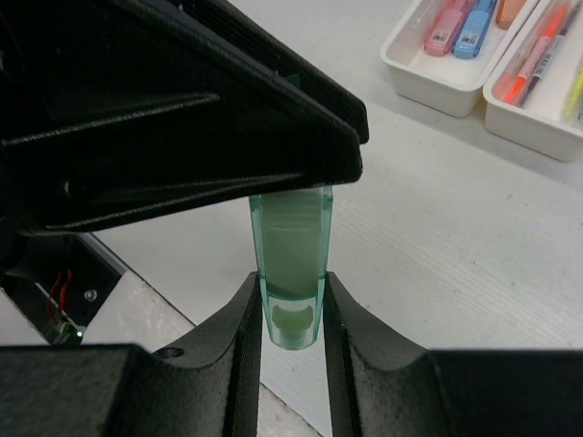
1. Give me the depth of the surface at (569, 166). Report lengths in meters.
0.328 m from the camera.
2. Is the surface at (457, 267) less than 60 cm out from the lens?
Yes.
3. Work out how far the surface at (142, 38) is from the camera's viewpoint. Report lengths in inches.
It's roughly 3.2 in from the lens.
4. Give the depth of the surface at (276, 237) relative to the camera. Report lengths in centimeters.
12.5 cm, roughly.
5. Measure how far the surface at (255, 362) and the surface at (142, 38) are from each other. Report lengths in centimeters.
Around 8.7 cm, point to point.
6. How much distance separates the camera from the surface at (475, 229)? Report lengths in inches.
Roughly 13.2 in.
